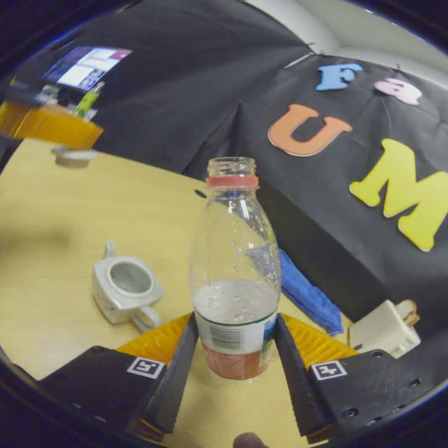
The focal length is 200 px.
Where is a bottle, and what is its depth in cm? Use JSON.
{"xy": [234, 262], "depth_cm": 10.1}
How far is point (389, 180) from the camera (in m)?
0.519
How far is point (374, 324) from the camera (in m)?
0.381
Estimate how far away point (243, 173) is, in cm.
10.7
